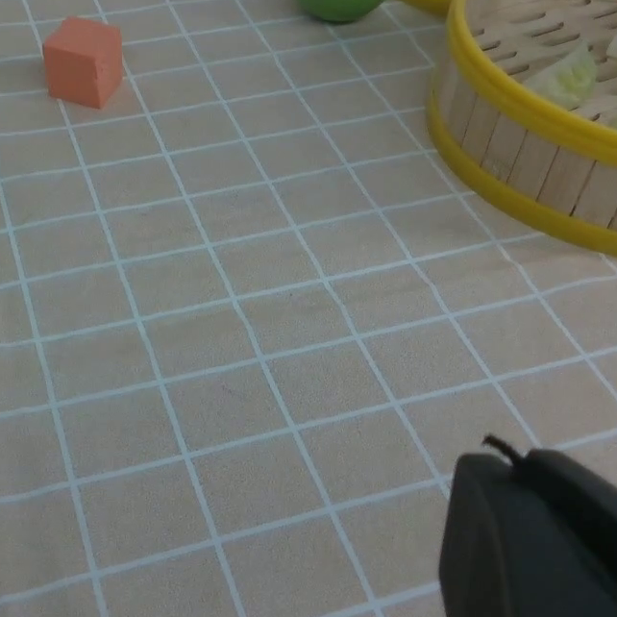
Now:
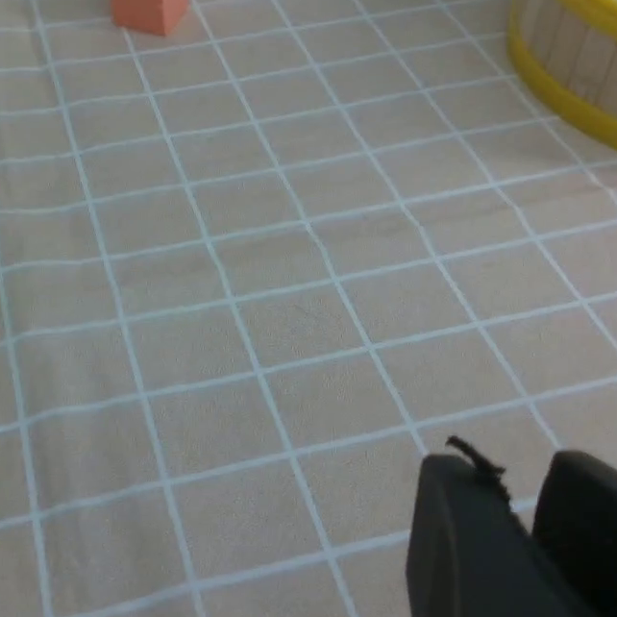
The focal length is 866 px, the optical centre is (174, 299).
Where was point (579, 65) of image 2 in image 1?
[490, 146]
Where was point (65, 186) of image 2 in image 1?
out of view
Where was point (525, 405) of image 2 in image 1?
[436, 484]
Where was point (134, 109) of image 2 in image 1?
[68, 183]
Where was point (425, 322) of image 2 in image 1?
[345, 402]
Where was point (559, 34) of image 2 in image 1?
[471, 116]
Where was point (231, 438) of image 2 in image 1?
[158, 526]
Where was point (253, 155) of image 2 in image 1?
[183, 231]
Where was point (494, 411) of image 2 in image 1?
[409, 492]
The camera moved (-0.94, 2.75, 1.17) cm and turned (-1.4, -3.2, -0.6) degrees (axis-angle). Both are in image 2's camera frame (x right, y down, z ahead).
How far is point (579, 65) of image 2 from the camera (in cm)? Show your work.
Same point in image 1: (490, 146)
Lens distortion: small
Without the rotation = (490, 146) rotated by (1.4, 3.2, 0.6) degrees = (549, 124)
Shift in y = 124 - 65 = 59 px
Pixels from centre = 124 - 299 = -175 px
Depth = (focal length · move down - pixels from centre · move ahead) / shift = (866 · 2.75 - (-175) · 1.17) / 59 = (2381.5 - (-204.75)) / 59 = 2586.25 / 59 = 43.8 cm
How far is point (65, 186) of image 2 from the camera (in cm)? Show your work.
Same point in image 1: out of view, so can't triangulate
Depth ≈ 42.8 cm
